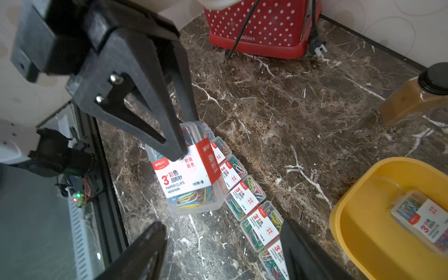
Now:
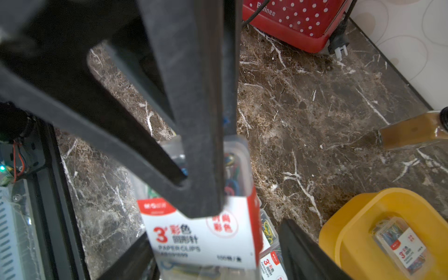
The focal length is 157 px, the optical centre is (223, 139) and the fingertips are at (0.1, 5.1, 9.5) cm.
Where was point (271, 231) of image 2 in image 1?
[278, 220]
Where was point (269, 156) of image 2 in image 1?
[270, 154]
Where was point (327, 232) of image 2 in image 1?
[332, 213]
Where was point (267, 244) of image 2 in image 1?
[276, 232]
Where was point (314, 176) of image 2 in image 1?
[316, 164]
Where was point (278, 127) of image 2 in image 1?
[275, 127]
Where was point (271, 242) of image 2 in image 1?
[279, 230]
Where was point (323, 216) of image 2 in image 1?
[332, 201]
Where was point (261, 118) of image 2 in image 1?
[258, 123]
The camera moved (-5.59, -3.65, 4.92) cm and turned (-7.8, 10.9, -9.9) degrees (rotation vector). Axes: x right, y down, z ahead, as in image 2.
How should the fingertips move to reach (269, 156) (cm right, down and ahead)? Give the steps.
Match in image 1: (270, 154)
Lens distortion: small
Without the rotation = (270, 154) rotated by (7.8, -10.9, 9.9) degrees = (237, 137)
Shift in x = 237 - 269 = -32 px
Pixels from centre = 237 - 223 = 14 px
Depth = (focal length * move right - pixels from centre * move ahead) / shift = (157 * (-5.59) - 14 * 4.92) / (-32) = (-877.63 - 68.88) / (-32) = -946.51 / (-32) = 29.6 cm
Right of the camera = (x - centre x) * depth / focal length = (269 - 223) * 29.6 / 157 = 8.7 cm
Down from the camera = (y - centre y) * depth / focal length = (156 - 139) * 29.6 / 157 = 3.2 cm
Offset = (right, down, depth) - fingertips = (8.7, 3.2, 29.6) - (0.1, 5.1, 9.5) = (8.6, -1.9, 20.1) cm
If I closed now, would that point be between the fingertips? no
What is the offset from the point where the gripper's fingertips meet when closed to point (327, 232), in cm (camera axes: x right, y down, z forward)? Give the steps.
Match in image 1: (332, 213)
Lens distortion: small
Without the rotation = (332, 213) rotated by (7.8, -10.9, 9.9) degrees = (278, 195)
Shift in x = 278 - 327 = -49 px
Pixels from centre = 278 - 223 = 55 px
Depth = (focal length * move right - pixels from centre * move ahead) / shift = (157 * (-5.59) - 55 * 4.92) / (-49) = (-877.63 - 270.6) / (-49) = -1148.23 / (-49) = 23.4 cm
Right of the camera: about 15.5 cm
Down from the camera: about 13.0 cm
Offset = (right, down, depth) - fingertips = (15.5, 13.0, 23.4) - (0.1, 5.1, 9.5) = (15.4, 7.9, 13.9) cm
If I closed now, would that point be between the fingertips? no
